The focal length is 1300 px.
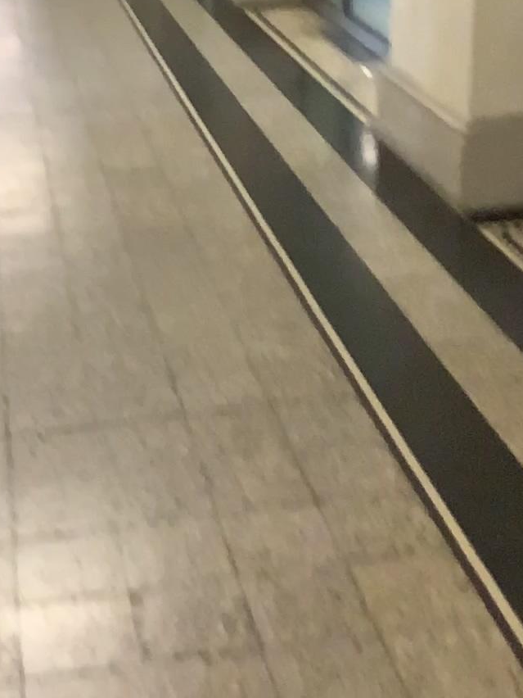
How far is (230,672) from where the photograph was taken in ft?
7.27

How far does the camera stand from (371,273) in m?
3.71

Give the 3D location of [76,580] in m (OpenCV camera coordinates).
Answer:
(-0.34, 0.42, 2.44)

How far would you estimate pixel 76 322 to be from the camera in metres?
3.43

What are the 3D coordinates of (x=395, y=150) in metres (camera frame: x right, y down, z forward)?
(0.48, -0.71, 4.65)

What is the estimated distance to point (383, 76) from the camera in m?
4.87

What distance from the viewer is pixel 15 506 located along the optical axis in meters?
2.65

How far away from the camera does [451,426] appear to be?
2925 mm

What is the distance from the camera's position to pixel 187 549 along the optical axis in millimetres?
2522

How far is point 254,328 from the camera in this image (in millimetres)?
3394

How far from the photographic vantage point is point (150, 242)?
3.93m
